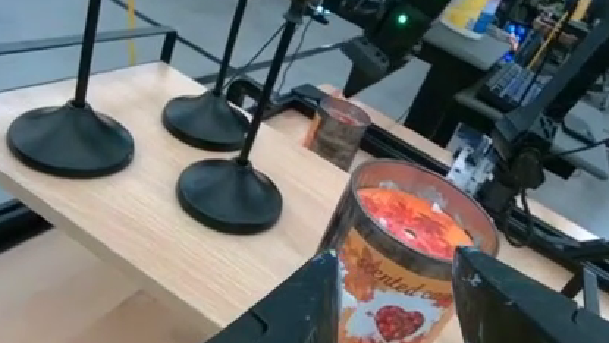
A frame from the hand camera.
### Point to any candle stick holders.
<229, 192>

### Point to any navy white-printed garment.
navy white-printed garment not visible

